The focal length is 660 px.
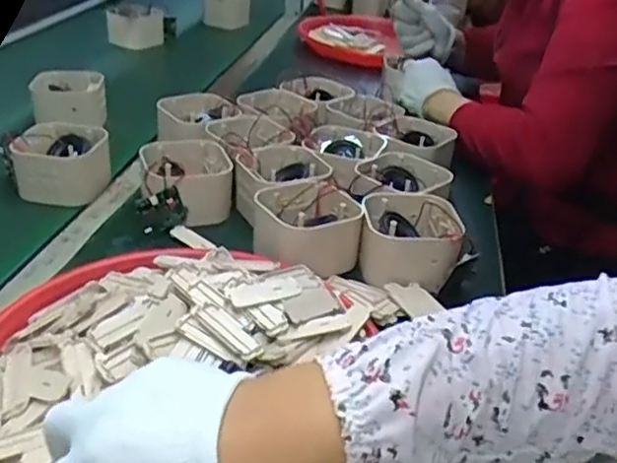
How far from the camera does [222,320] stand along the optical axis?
46.4 cm

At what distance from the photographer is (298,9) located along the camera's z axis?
4.825ft

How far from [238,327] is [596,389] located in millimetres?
238

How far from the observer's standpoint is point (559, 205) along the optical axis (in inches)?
34.60

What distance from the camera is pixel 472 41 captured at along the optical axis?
117.2 cm

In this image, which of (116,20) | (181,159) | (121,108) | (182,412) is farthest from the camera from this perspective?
(121,108)

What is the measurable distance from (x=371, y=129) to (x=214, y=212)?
0.745 feet

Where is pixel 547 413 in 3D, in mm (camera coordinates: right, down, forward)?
(116, 88, 320)

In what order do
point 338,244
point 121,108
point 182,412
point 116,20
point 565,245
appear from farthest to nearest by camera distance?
1. point 121,108
2. point 116,20
3. point 565,245
4. point 338,244
5. point 182,412

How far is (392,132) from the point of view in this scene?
2.624 feet

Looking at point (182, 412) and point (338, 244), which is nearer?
point (182, 412)

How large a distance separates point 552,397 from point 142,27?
1.08m

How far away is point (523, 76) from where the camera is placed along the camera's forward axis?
90.4 cm

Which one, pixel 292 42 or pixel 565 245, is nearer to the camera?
pixel 565 245

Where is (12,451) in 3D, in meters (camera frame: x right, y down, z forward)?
(-0.170, 0.126, 0.378)

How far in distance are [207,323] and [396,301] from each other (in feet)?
0.60

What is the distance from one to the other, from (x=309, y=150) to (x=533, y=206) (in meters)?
0.35

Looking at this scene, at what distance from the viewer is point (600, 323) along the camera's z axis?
325 millimetres

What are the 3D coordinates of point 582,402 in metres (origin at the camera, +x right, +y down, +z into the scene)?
(0.133, 0.083, 0.319)

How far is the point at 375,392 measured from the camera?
30.8 centimetres

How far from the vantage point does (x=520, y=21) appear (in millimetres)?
844

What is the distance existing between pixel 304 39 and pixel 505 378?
107.6cm

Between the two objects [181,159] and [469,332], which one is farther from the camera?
[181,159]
